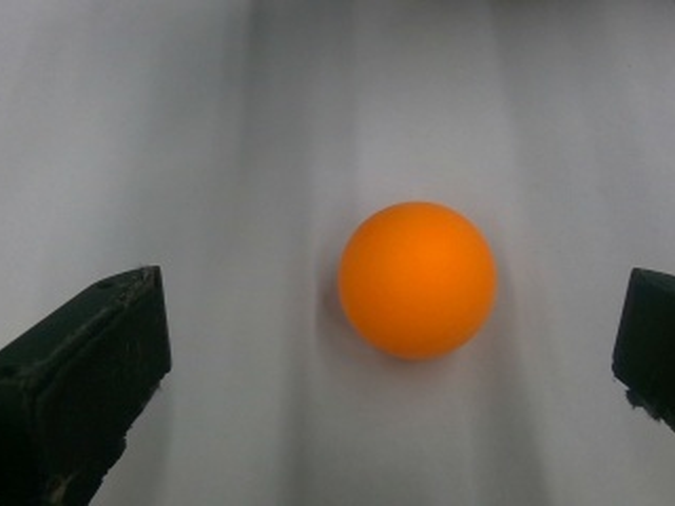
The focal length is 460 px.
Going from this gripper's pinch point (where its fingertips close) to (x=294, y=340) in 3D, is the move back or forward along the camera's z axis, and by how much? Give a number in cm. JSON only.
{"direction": "forward", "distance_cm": 2.4}

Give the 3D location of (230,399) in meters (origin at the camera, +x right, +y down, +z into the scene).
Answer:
(-0.031, 0.042, 0.133)

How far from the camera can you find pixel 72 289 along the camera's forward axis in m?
0.150

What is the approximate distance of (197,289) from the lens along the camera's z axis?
5.72 inches

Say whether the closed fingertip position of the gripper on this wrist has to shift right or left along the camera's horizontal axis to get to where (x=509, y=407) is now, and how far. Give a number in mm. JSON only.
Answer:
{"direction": "right", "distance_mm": 33}

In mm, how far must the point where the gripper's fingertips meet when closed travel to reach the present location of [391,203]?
42

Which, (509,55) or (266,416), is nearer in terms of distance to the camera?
(266,416)

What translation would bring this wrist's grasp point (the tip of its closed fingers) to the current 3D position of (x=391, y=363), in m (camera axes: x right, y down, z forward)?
(0.002, 0.025, 0.018)

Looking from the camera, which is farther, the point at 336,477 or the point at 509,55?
the point at 509,55

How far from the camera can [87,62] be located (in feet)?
0.602

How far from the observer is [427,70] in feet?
0.536

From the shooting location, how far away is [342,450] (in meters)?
0.124

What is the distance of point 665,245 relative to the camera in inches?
5.22

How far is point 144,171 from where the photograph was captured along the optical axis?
0.534ft

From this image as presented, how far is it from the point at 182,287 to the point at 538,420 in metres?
0.112

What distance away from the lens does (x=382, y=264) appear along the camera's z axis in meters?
0.106

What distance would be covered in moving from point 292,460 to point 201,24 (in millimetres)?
165

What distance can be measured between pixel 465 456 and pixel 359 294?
0.054 m

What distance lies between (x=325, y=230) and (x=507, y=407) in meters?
0.074

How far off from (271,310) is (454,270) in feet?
0.200

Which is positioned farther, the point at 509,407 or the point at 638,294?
the point at 509,407

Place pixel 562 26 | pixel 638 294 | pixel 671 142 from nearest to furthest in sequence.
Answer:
1. pixel 638 294
2. pixel 671 142
3. pixel 562 26

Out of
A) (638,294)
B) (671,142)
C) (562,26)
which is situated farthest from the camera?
(562,26)

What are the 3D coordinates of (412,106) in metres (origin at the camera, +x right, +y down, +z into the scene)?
(0.026, -0.051, 0.159)

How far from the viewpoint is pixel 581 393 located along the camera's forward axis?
0.122 meters

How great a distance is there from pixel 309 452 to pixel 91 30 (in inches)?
7.30

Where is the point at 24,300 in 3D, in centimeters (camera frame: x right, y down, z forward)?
(-10.3, 1.6, 15.1)
